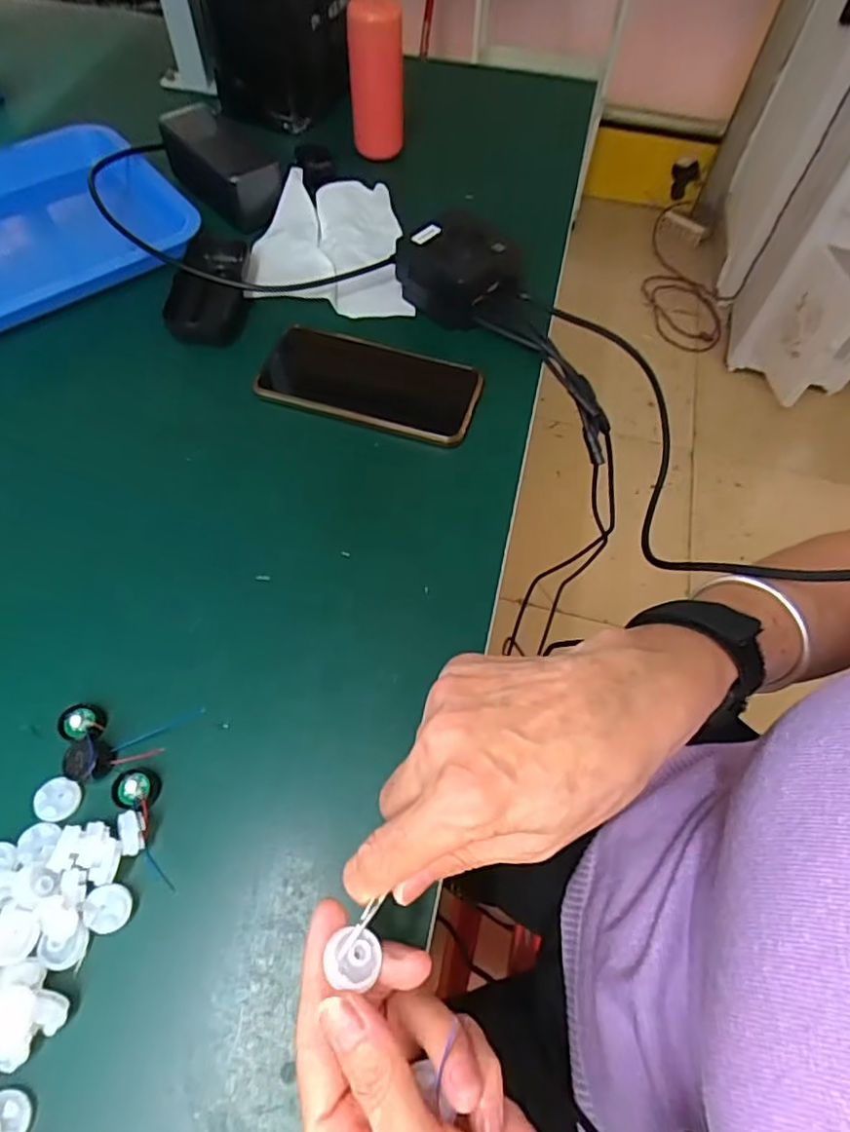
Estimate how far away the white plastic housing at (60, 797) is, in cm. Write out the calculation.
Endpoints: (33, 798), (82, 798)
Real span ≈ 2.6 cm
Span in the image = 82 − 33 = 49 px
Focal length ≈ 600 px
Depth = focal length × real span / span in the image = 600 × 2.6 / 49 = 31.8 cm
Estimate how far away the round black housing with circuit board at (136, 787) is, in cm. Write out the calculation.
Endpoints: (111, 789), (161, 789)
Real span ≈ 2.7 cm
Span in the image = 161 − 111 = 50 px
Depth = focal length × real span / span in the image = 600 × 2.7 / 50 = 32.4 cm
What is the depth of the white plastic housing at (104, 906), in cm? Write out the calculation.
Endpoints: (107, 884), (107, 935)
Real span ≈ 2.5 cm
Span in the image = 935 − 884 = 51 px
Depth = focal length × real span / span in the image = 600 × 2.5 / 51 = 29.4 cm
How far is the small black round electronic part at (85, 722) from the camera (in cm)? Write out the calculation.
Endpoints: (57, 722), (107, 722)
Real span ≈ 2.8 cm
Span in the image = 107 − 57 = 50 px
Depth = focal length × real span / span in the image = 600 × 2.8 / 50 = 33.6 cm
